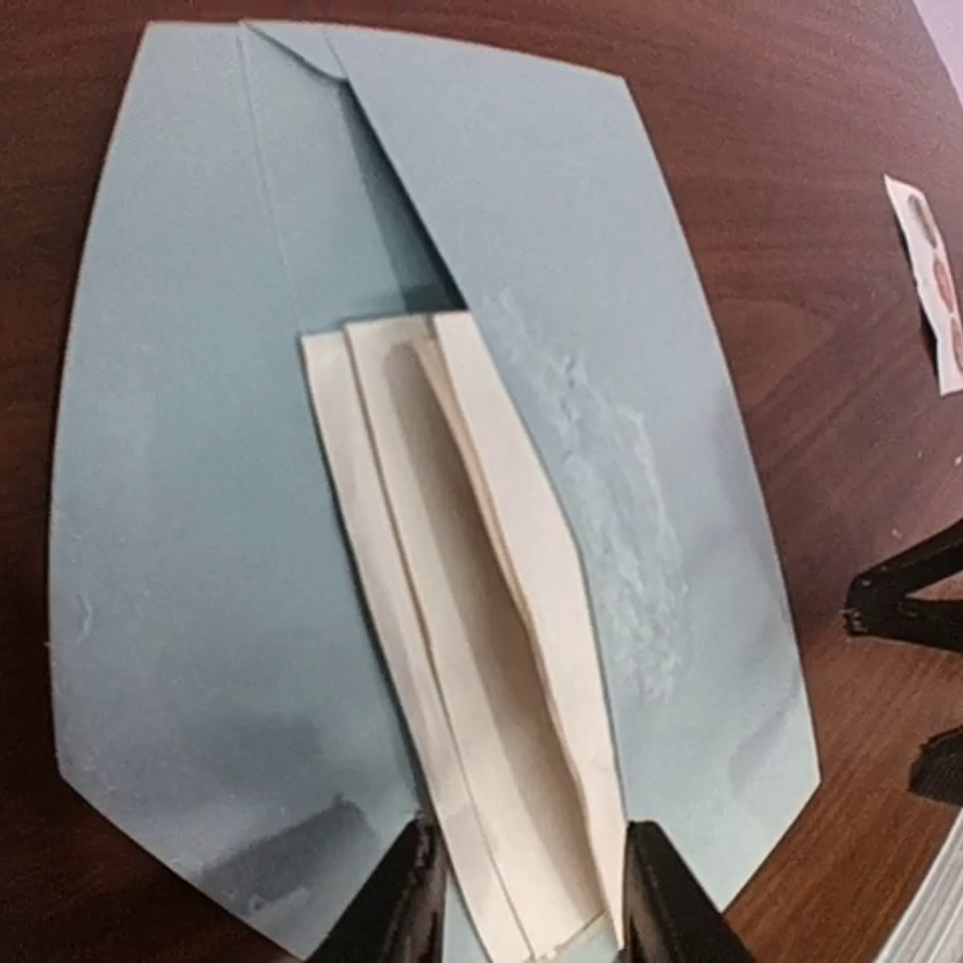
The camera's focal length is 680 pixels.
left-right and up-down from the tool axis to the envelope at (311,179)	left by 4.1 centimetres / up by 9.5 centimetres
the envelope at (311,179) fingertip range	12.0 centimetres
